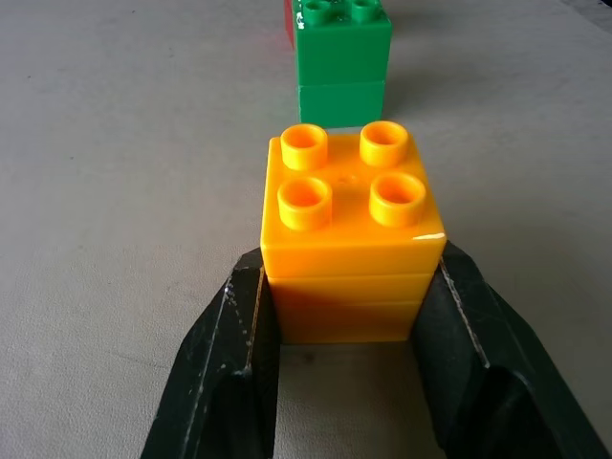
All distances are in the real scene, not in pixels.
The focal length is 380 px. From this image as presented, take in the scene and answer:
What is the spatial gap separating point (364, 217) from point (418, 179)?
0.012 meters

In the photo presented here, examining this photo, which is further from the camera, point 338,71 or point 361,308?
point 338,71

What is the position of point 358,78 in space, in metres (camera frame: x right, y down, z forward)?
(0.018, -0.055, 0.134)

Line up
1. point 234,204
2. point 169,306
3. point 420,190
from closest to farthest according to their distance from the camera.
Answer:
point 420,190 → point 169,306 → point 234,204

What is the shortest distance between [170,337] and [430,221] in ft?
0.215

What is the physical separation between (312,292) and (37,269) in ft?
0.274

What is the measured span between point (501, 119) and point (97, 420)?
0.160 metres

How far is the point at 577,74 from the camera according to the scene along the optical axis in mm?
164

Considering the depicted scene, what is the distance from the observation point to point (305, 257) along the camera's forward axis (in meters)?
0.068

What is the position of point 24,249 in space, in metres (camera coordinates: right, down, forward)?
(-0.084, 0.005, 0.111)

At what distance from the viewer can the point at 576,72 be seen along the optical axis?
0.543 ft

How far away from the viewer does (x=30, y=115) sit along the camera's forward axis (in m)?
0.158

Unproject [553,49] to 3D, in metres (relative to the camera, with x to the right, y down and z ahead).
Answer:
(0.119, -0.088, 0.180)

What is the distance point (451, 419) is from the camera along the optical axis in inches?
2.61

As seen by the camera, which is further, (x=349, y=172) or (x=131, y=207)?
(x=131, y=207)

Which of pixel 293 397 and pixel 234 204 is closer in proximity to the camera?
pixel 293 397

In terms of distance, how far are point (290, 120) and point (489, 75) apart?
92 millimetres

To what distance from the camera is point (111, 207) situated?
4.72 inches

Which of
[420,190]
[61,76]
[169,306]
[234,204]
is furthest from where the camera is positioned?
[61,76]

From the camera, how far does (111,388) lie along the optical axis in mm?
84

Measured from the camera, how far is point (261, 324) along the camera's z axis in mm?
67

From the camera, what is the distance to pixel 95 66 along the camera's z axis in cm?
18.4

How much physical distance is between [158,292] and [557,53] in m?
0.203
